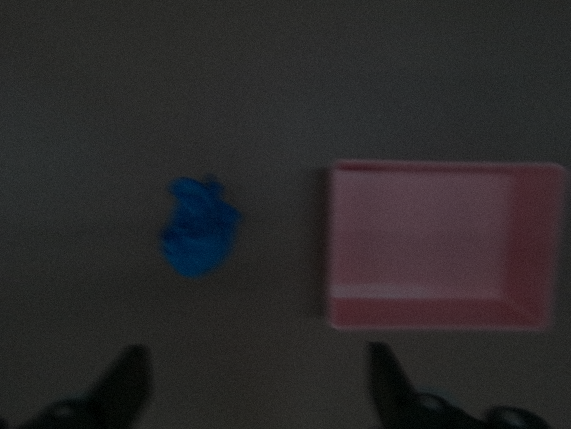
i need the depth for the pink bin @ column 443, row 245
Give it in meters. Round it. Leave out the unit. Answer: 0.62
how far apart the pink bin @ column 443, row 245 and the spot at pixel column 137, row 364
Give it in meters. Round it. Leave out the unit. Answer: 0.58
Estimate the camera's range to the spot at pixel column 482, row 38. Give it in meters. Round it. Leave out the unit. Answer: 0.57
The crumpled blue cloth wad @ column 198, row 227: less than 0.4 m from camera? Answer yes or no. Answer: No
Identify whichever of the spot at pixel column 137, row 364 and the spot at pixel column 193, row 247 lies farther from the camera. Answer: spot at pixel column 193, row 247
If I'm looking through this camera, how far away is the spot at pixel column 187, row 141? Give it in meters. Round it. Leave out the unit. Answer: 0.59
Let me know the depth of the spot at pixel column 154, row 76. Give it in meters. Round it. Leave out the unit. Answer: 0.58
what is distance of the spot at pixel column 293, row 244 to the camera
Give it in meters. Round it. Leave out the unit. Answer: 0.62
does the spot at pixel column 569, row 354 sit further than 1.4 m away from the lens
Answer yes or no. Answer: No
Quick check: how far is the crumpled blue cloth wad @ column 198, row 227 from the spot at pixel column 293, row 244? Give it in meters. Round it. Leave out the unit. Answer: 0.16
